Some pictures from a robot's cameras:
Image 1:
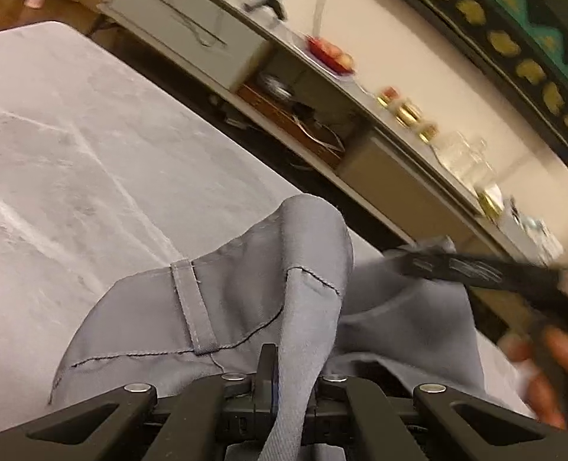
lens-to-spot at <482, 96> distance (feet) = 6
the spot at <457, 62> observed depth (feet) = 6
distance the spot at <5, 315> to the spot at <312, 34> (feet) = 6
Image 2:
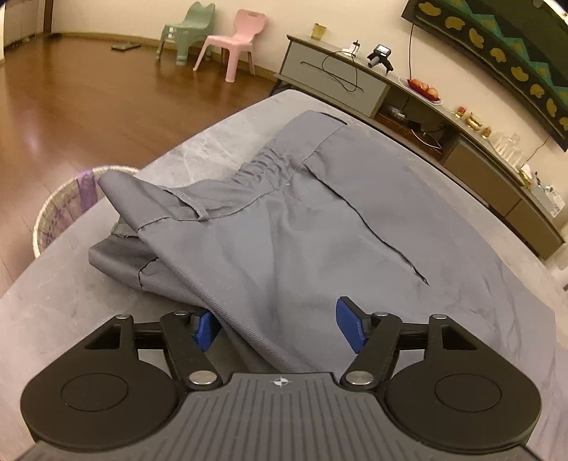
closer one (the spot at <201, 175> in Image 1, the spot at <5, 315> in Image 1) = spot at <5, 315> in Image 1
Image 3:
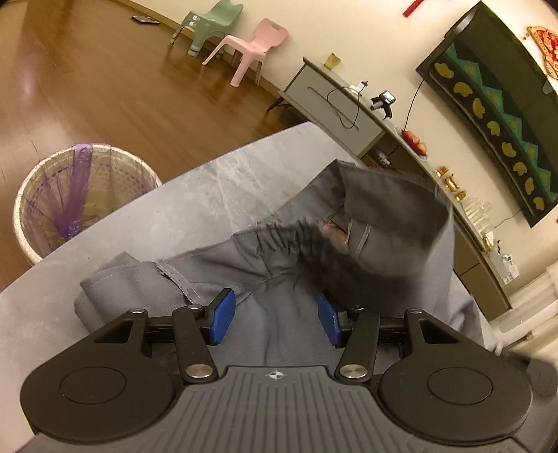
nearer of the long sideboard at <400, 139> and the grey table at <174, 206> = grey table
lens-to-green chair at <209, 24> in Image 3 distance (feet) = 5
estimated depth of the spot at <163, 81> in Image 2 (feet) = 5
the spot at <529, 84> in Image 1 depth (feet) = 5
